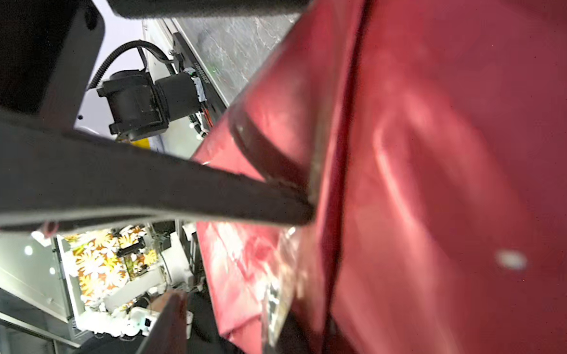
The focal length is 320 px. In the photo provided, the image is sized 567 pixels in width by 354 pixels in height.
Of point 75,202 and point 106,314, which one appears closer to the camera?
point 75,202

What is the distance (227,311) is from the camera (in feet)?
0.405

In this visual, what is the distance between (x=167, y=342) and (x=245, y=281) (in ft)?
0.109

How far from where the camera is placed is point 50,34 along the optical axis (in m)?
0.082

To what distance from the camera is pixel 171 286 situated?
1.059 m

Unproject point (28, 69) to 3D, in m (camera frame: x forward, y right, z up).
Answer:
(0.080, -0.074, 0.029)

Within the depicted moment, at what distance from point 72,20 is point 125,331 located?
1032 millimetres

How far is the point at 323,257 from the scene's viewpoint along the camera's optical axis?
6.3 cm

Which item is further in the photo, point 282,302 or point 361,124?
point 282,302

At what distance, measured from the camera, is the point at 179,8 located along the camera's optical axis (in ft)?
0.312

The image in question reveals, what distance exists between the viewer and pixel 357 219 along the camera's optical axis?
5.3cm

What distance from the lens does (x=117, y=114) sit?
14.70 inches

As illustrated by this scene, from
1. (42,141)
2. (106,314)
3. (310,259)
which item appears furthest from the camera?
(106,314)

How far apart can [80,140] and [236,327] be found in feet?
0.311

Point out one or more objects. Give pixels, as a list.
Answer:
- paper (481, 150)

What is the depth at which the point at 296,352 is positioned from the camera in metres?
0.075

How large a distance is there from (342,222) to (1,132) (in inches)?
2.14

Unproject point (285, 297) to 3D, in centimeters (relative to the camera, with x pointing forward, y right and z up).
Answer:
(8.4, 0.0, -2.7)
